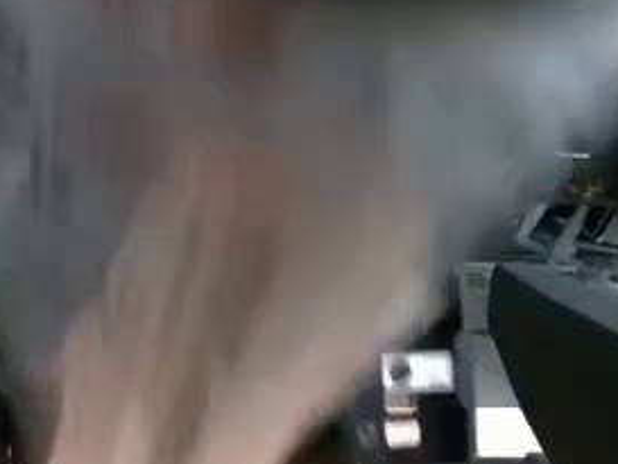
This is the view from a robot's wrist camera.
camera to the spot at (84,166) distance pls
[centimetres] Tell me briefly. -> About 6.5 cm.
Taking 5.3 cm as the threshold, is the spot at (558,336) beyond it from the camera? -> yes
Compare the depth of the spot at (555,281) and the spot at (150,21). Which is farther? Answer in a sentence. -> The spot at (555,281), it's more distant.
